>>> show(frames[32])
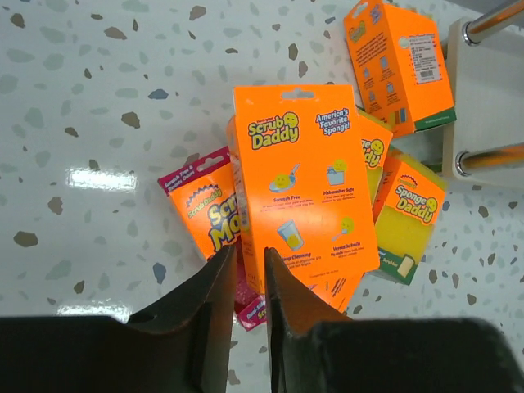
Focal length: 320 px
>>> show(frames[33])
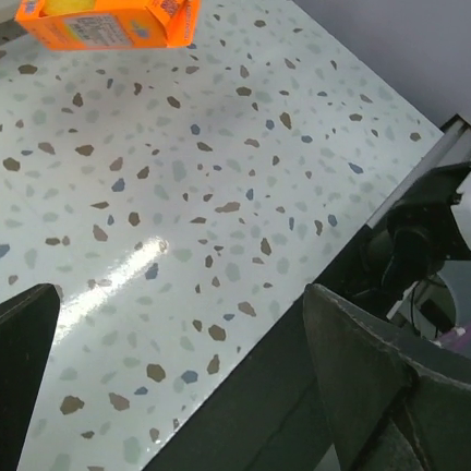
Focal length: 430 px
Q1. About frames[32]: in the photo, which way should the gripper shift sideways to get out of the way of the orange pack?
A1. left

